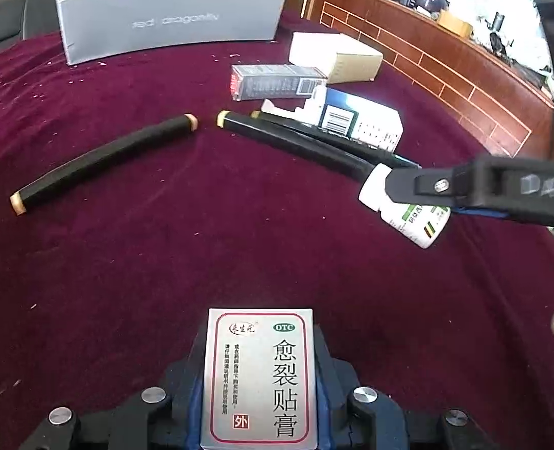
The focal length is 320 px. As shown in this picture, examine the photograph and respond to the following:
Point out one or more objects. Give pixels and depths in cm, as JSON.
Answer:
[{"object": "large grey box", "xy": [173, 9], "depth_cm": 29.9}, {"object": "maroon cloth", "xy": [153, 259], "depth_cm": 15.3}, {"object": "small silver medicine box", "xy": [260, 379], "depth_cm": 8.4}]

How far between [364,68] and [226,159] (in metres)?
0.256

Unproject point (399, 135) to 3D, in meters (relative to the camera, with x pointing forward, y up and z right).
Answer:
(0.235, 0.074, 0.099)

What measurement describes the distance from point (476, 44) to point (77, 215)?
3.291 ft

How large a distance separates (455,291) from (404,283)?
4.2 cm

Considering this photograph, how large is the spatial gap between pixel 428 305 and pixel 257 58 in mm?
335

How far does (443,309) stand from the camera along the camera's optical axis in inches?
6.60

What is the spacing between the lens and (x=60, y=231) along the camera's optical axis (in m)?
0.152

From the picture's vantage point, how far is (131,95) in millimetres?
257

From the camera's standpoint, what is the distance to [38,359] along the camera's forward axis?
10.5cm

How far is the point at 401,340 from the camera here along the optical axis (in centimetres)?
15.0

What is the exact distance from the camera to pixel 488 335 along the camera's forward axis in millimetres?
161

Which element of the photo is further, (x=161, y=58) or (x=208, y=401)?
(x=161, y=58)

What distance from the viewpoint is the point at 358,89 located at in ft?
1.148

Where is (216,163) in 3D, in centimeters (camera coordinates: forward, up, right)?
(21.1, 4.3, -4.1)

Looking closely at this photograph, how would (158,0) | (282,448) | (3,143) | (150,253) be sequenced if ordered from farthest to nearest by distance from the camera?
(158,0)
(3,143)
(150,253)
(282,448)

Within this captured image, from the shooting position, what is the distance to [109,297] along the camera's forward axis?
0.135 meters

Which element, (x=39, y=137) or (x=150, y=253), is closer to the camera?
(x=150, y=253)
